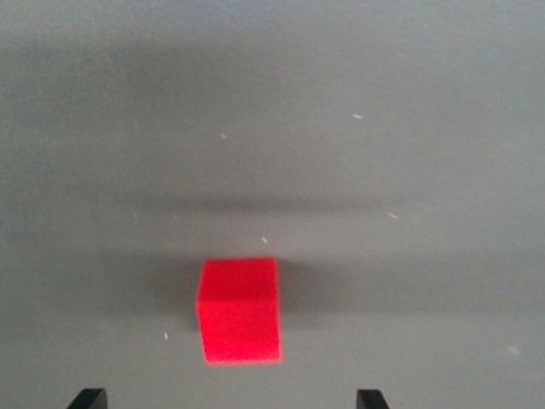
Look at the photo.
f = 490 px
(1) Set the gripper width for the red cube seen at (240, 310): how wide is it? No need to be exact.
Solution: 35 mm
(2) Check the length of the red cube seen at (240, 310). No need to be exact.
Solution: 49 mm
